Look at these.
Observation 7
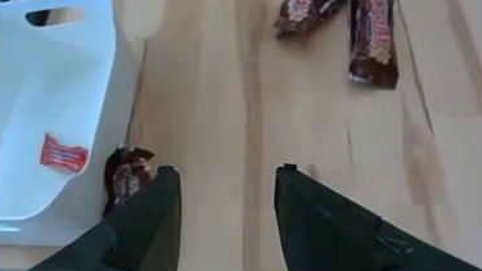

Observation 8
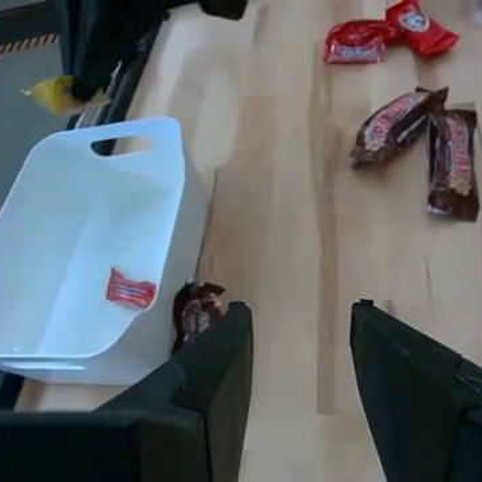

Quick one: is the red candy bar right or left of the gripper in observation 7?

left

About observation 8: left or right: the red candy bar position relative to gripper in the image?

left

